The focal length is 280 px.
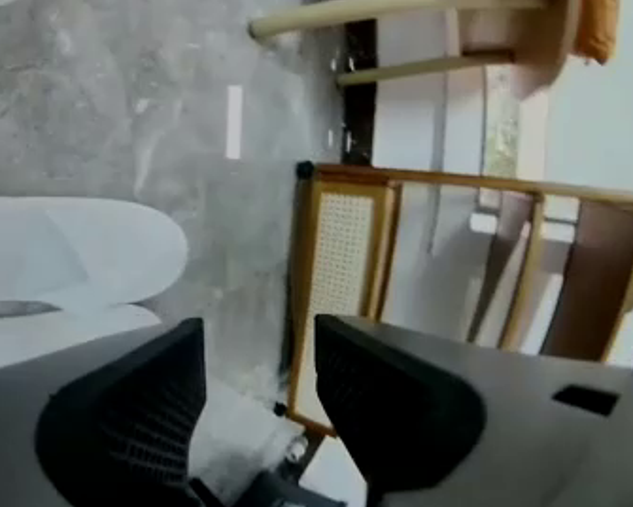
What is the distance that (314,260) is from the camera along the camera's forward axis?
59.5 cm

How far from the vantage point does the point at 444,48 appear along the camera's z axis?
598mm

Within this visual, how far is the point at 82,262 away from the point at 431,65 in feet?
2.486

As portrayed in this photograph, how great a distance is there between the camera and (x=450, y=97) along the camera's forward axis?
63.9 cm

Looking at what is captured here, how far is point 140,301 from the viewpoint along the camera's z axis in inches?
11.40

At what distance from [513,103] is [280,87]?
60.9 cm

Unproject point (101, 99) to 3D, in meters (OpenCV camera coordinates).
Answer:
(-0.188, -0.128, 0.180)

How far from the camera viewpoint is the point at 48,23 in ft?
0.363

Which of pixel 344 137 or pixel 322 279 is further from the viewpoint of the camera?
pixel 344 137

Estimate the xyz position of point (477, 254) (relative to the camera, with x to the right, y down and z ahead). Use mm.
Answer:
(427, 17, 748)

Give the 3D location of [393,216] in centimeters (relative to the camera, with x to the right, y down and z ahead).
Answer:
(21.3, -9.5, 78.4)

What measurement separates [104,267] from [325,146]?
1.910 ft

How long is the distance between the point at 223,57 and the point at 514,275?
57.6cm

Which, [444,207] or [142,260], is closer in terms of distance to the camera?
[142,260]

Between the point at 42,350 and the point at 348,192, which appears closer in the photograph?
the point at 42,350

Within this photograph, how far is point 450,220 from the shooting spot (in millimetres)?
747

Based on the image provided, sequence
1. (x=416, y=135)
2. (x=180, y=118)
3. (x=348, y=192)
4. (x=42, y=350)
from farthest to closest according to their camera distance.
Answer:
(x=416, y=135) > (x=348, y=192) > (x=180, y=118) > (x=42, y=350)

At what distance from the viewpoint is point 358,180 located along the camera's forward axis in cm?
52.5

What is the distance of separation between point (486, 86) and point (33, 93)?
0.859 m

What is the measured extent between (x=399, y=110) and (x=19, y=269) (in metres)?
0.813

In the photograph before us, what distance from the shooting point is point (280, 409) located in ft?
2.562

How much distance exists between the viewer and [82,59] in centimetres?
14.9

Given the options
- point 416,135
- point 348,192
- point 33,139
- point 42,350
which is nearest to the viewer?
point 33,139
